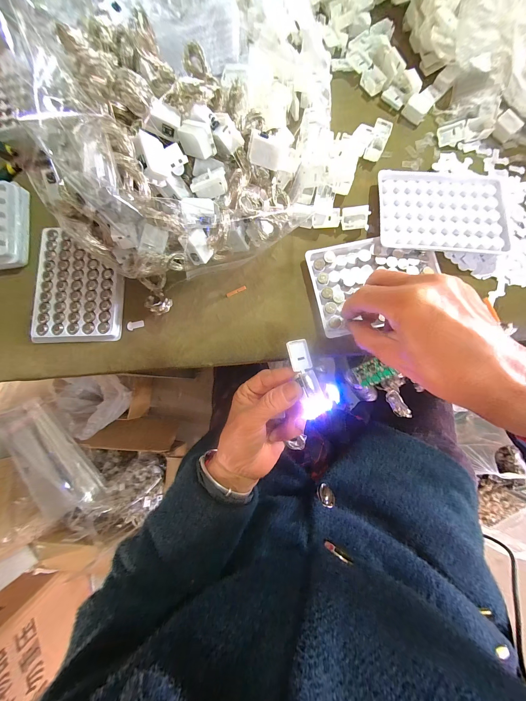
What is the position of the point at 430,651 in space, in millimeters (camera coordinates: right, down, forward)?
(97, 174, 142)

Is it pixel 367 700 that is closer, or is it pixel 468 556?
pixel 367 700

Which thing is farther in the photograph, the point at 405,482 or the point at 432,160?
the point at 405,482

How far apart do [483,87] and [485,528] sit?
95.6 cm

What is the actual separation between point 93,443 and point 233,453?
790 mm

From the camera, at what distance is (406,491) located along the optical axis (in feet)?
1.086

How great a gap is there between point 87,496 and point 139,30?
3.264 feet

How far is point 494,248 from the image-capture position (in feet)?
0.809

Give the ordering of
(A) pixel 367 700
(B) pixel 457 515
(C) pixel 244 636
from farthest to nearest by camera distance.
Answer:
(B) pixel 457 515
(C) pixel 244 636
(A) pixel 367 700

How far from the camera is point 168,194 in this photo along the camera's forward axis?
19.8cm

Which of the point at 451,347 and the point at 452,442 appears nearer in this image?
the point at 451,347

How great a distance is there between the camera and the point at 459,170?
277mm

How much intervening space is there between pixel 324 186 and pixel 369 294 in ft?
0.514

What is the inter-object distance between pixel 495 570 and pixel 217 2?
1520 mm

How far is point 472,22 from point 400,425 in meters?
0.498

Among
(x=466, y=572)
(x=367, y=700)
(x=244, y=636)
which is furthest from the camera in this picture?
(x=466, y=572)

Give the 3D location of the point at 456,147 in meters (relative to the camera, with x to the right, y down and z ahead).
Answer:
(0.223, -0.233, 0.283)

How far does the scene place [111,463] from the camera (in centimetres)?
83.8

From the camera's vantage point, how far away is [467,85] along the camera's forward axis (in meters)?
0.279

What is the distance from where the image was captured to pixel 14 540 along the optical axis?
2.349ft

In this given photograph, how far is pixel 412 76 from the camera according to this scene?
0.280 meters

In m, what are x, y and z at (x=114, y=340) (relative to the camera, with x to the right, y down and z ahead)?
(-0.155, -0.010, 0.256)

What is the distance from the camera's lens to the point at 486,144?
0.283 metres
